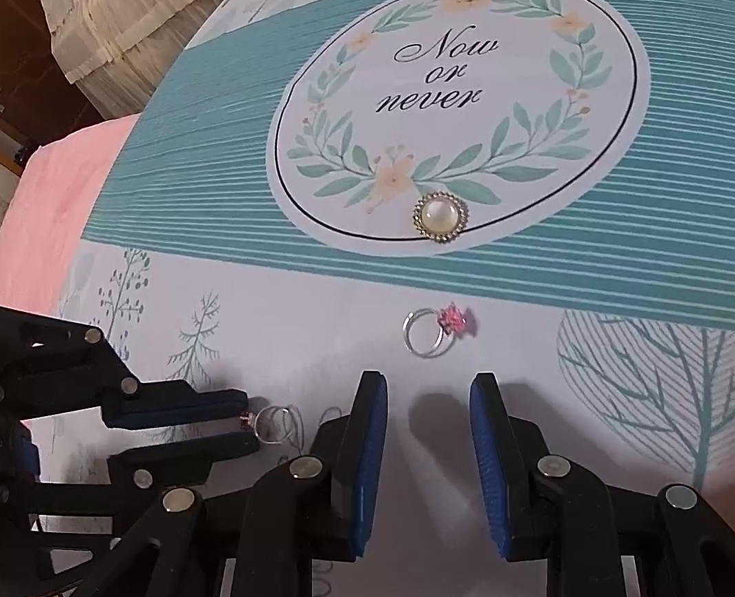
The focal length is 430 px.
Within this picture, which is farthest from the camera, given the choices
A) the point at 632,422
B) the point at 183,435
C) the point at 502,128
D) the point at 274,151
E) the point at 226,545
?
the point at 274,151

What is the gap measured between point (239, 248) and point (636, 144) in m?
0.187

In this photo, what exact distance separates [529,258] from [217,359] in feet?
0.469

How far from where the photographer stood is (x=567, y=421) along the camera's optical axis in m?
0.114

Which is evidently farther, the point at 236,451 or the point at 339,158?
the point at 339,158

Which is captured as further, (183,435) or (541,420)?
(183,435)

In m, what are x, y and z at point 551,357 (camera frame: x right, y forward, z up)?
(0.057, 0.123, -0.019)

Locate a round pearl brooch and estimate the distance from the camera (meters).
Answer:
[441, 218], 0.157 meters

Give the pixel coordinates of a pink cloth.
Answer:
[56, 196]

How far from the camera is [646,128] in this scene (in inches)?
5.10

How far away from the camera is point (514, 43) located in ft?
0.570

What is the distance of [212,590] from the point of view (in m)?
0.063

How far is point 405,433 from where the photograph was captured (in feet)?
0.449

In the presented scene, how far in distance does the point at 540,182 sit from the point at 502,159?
20 millimetres

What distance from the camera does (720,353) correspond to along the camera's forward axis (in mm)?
96

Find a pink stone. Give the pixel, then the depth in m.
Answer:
(433, 328), 0.145 m

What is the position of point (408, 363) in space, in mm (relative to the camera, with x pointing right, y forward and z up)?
(14, 145, -23)

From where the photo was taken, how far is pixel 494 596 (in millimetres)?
104

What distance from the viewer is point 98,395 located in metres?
0.139

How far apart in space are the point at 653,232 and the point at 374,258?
105 millimetres
